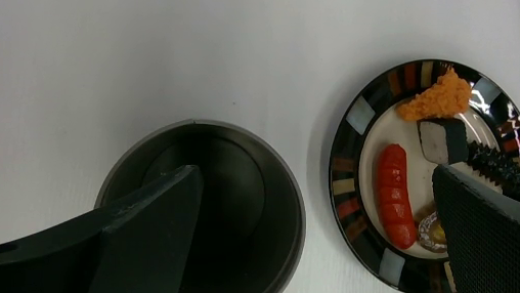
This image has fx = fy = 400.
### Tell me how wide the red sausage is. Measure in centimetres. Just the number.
2.6

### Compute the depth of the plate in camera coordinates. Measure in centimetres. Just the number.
37.3

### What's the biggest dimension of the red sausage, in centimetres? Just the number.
9.1

